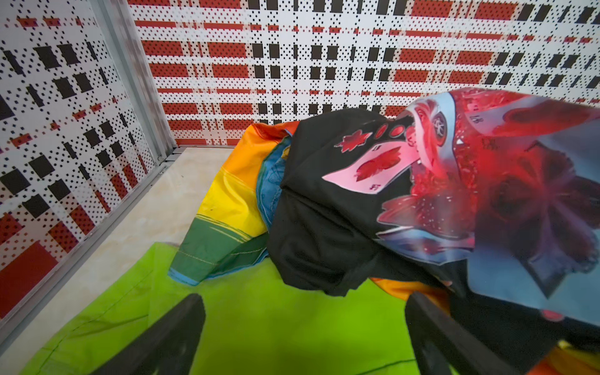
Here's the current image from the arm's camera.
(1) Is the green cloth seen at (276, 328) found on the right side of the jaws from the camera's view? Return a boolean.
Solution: False
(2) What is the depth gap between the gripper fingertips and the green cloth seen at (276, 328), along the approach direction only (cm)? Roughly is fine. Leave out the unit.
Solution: 4
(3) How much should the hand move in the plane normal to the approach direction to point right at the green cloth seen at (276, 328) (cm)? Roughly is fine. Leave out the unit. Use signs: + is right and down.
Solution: [-2, 8]
